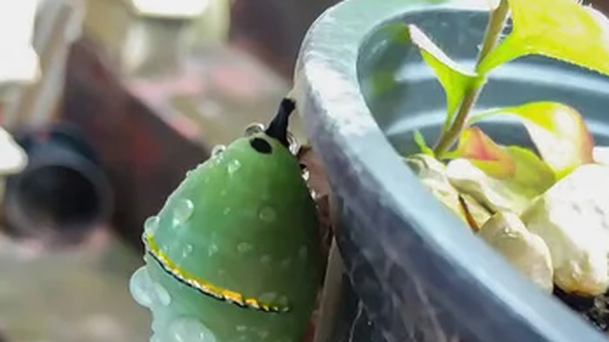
Distance of the white stone seen at (581, 229) from the lens? A rough figure will do. Tell me briefly.
Answer:
Maybe 164 millimeters.
Distance of the green leaf seen at (559, 27) from the lens? A rough figure will do. Tell me briefly.
Answer:
Maybe 147 millimeters.
Distance of the surface at (224, 215) from the lens? A rough figure will do. Tell me briefly.
Answer:
Maybe 153 millimeters.
